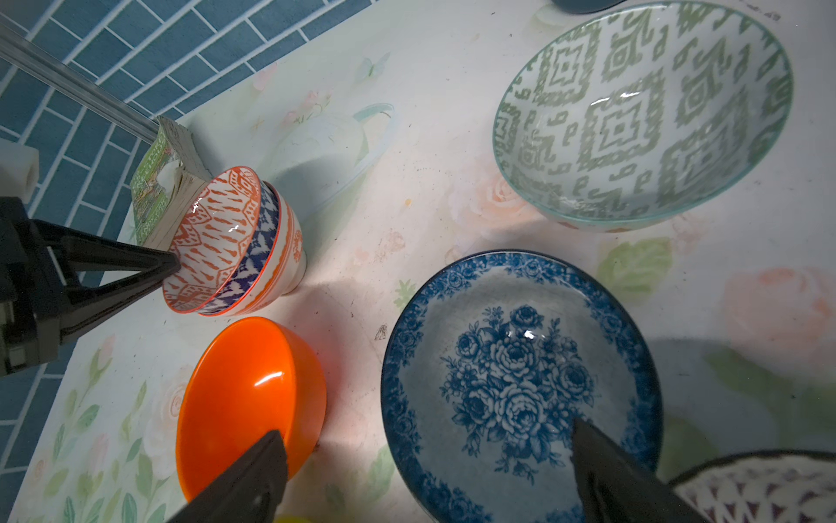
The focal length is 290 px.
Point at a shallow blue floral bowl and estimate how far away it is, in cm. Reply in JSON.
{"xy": [518, 349], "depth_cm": 17.3}
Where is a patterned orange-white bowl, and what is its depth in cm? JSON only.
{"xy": [219, 224], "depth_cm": 27.0}
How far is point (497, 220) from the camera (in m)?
0.215
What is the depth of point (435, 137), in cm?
26.7
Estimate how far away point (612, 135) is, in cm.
18.7
